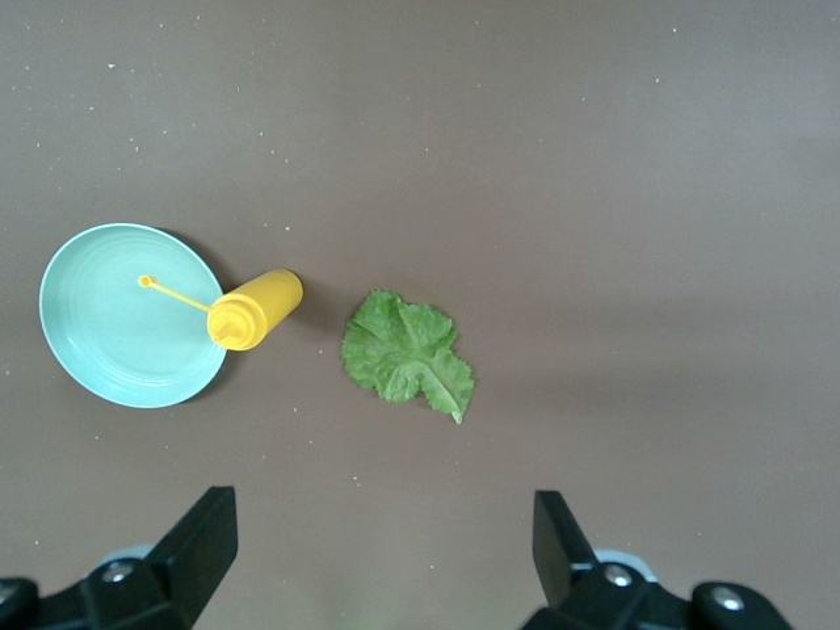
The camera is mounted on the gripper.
To line the gripper up with the yellow squeeze bottle at 243,315, it needs to move 127 mm to the left.
The remaining forward travel before the fingers are even with the green lettuce leaf at 398,355 is 384 mm.
For pointing at the yellow squeeze bottle at 243,315, the required shift in the wrist image is up.
The gripper's remaining advance to be level with the yellow squeeze bottle at 243,315 is 238 mm.
